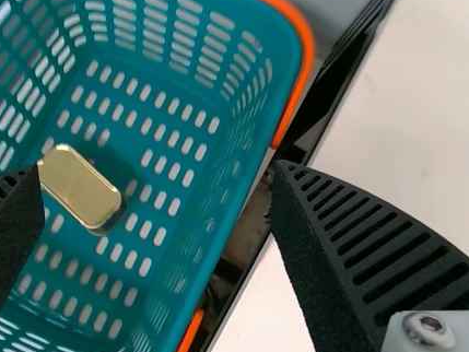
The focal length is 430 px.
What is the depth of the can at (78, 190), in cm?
43.9
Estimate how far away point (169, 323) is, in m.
0.28
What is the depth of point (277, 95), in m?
0.31
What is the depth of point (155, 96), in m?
0.51
